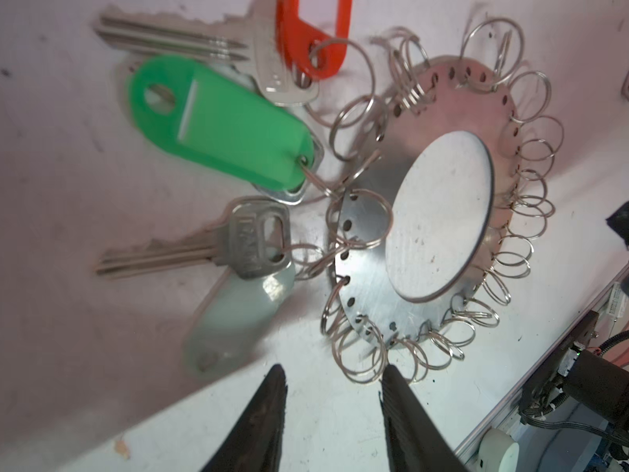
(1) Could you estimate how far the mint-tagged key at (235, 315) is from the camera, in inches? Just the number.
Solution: 3.8
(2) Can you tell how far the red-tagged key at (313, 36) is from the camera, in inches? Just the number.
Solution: 3.0
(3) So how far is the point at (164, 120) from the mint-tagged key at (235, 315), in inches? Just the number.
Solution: 2.4
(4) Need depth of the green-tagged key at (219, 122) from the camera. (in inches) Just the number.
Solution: 2.9
